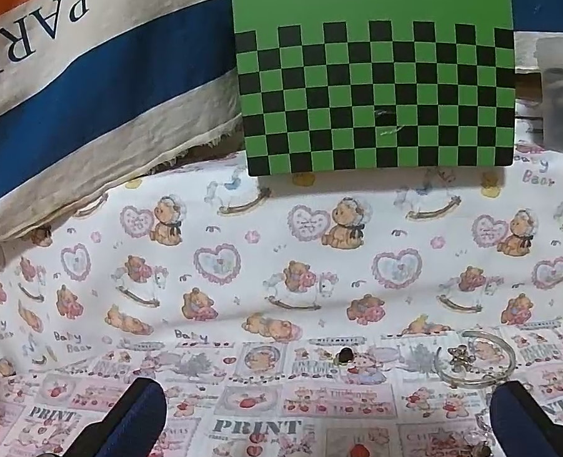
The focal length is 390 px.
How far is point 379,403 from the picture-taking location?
218 mm

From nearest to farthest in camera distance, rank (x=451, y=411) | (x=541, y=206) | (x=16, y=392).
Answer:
(x=451, y=411), (x=541, y=206), (x=16, y=392)

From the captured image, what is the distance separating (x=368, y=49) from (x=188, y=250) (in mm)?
187

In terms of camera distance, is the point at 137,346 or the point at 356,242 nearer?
the point at 356,242

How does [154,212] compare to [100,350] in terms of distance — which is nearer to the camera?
[154,212]

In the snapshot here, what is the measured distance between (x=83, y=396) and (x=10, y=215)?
0.529 ft

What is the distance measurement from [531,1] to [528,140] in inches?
5.92

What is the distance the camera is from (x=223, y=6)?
0.260 metres

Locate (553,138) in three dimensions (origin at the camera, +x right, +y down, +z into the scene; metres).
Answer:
(0.233, -0.086, 0.268)

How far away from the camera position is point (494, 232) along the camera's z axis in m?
0.249

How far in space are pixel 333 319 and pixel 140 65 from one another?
0.800 feet

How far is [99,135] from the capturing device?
0.260 metres

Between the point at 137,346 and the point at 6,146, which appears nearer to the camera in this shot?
the point at 6,146

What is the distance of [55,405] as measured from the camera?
24.7 cm

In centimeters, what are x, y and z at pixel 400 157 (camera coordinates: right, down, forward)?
(7.2, -4.5, 22.6)

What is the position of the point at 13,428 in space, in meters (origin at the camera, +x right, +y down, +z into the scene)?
(-0.223, 0.150, 0.222)

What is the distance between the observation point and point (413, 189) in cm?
25.0

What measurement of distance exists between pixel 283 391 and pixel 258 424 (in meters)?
0.034

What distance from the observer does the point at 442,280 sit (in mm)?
267

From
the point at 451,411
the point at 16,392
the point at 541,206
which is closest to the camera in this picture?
the point at 451,411

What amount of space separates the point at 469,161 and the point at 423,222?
0.056m

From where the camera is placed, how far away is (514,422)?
0.251 feet

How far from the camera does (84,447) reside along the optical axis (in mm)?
69
